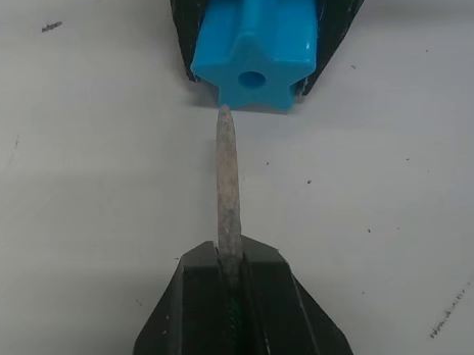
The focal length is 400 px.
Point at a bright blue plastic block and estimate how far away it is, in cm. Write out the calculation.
Location: (255, 47)
Edge pixels: (199, 37), (316, 42)
Size in pixels = √((316 - 199)² + (42 - 37)²) = 117 px
Actual size ≈ 3.2 cm
Distance from the camera = focal length · actual size / size in pixels = 400 · 3.2 / 117 = 10.9 cm
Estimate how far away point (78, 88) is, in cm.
13.5
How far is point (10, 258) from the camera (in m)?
0.117
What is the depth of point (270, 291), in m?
0.071
